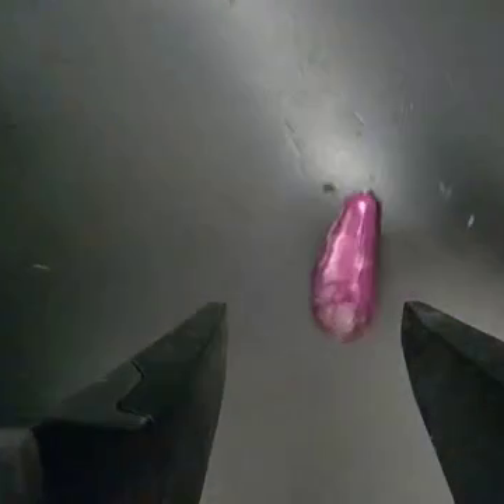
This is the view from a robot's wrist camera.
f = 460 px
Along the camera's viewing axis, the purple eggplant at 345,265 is 16.9 cm out.
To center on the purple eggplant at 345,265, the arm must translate right.
